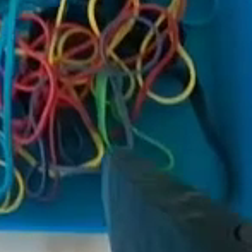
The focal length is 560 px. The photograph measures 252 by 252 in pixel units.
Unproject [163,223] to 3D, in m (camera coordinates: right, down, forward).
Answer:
(0.005, 0.013, 0.080)

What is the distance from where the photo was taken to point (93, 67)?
0.975 feet

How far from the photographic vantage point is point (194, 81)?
0.313 meters

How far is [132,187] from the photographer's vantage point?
91mm

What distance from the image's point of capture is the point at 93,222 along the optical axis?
0.305 meters

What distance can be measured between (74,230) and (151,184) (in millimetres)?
212

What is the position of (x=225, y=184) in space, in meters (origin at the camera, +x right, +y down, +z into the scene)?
(0.050, 0.030, 0.315)

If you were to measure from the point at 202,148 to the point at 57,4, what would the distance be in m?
0.112

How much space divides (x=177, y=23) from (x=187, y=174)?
8.1 centimetres

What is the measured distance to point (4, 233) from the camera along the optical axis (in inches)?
12.51

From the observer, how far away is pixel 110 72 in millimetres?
300

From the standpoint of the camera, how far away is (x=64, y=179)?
0.314 metres

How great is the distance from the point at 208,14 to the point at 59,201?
0.137 m

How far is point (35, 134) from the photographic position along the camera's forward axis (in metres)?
0.287

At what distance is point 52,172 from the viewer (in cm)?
30.2

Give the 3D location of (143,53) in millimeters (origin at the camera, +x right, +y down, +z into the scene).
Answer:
(8, -39, 306)
